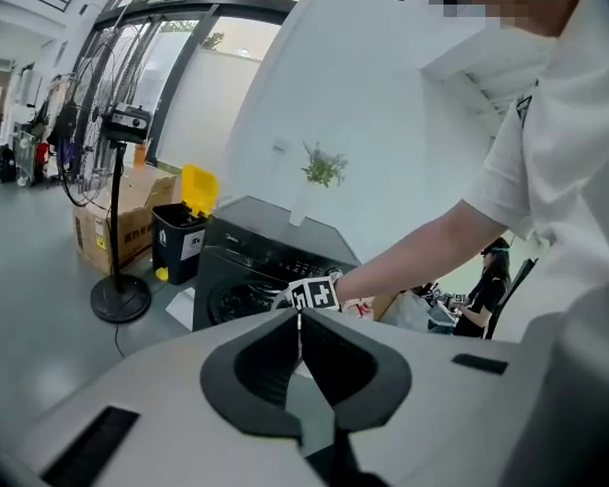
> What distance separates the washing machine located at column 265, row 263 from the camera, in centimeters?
Roughly 57.0 centimeters.
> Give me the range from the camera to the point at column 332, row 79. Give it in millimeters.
Roughly 911 millimeters.
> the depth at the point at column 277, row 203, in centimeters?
Roughly 122.8 centimeters.
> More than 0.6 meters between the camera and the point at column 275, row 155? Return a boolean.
True
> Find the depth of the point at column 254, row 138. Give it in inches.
Roughly 41.6 inches.
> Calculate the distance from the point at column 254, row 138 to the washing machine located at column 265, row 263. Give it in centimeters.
Roughly 97.2 centimeters.
